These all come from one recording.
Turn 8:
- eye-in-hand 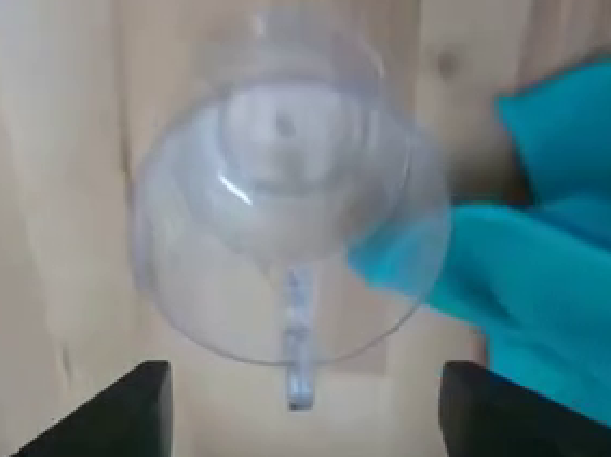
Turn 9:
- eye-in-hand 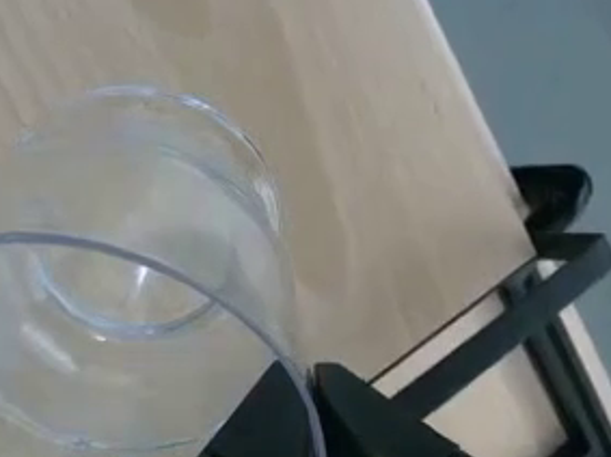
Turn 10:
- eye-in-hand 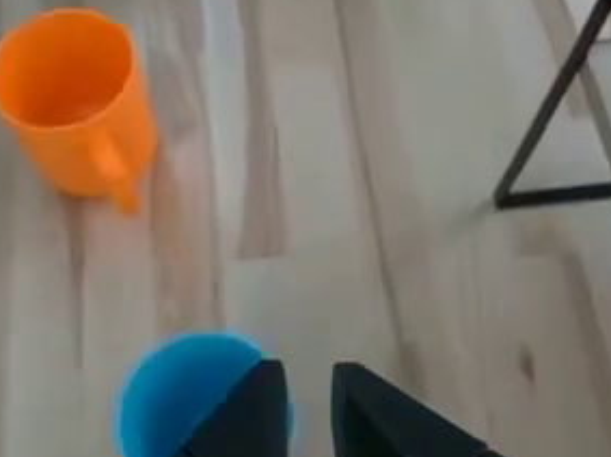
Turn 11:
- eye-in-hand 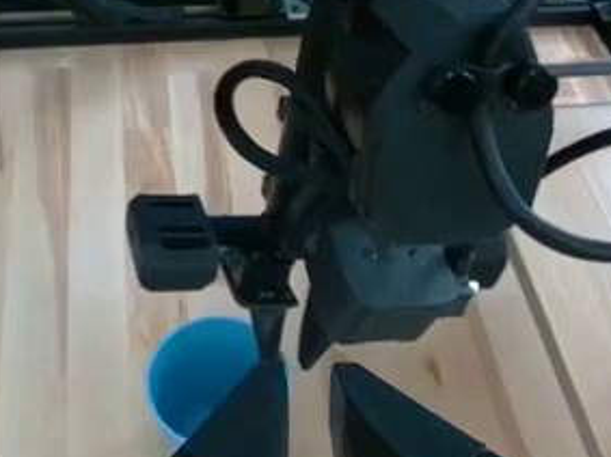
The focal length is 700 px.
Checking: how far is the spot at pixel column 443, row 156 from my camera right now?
22.1 centimeters
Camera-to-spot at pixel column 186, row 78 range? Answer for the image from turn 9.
20.4 centimeters
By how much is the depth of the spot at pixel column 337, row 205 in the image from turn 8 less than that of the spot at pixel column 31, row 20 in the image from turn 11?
41.8 centimeters
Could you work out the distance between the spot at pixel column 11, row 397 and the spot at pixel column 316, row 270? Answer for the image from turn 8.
14.4 centimeters
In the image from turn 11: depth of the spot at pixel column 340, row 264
28.3 centimeters
